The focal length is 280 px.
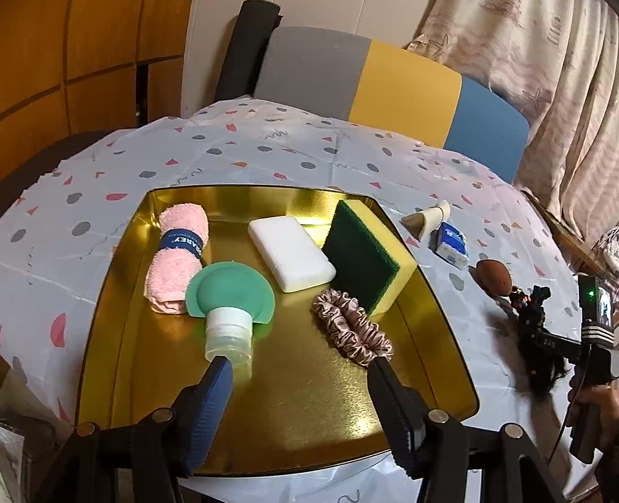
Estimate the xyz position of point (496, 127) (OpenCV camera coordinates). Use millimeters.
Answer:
(756, -530, 859)

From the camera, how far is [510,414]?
205 mm

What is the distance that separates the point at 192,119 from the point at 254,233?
58.7 centimetres

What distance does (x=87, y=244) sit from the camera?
10.08 inches

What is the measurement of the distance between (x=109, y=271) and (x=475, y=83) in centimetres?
126.3

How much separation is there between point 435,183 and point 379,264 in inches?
20.63

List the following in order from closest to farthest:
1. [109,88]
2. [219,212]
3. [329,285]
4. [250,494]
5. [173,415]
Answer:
[173,415]
[250,494]
[329,285]
[219,212]
[109,88]

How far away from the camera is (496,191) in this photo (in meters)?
0.667

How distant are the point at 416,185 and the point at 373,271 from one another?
1.466ft

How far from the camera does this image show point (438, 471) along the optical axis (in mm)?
46

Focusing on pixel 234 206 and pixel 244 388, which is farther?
pixel 234 206

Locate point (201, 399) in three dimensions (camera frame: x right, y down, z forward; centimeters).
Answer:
(-3.6, 4.8, 7.7)

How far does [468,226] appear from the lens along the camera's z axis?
501mm

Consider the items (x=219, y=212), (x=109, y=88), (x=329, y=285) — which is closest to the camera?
(x=329, y=285)

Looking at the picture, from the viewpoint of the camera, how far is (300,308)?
0.251 m

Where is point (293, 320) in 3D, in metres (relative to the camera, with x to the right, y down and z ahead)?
(-0.014, 0.061, 0.241)

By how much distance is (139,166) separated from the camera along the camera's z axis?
40.2cm

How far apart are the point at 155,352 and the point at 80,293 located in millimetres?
117

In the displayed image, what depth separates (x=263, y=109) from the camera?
0.753 m

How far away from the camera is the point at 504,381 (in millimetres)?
239

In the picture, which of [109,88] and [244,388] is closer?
[244,388]

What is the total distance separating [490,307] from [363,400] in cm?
26.0
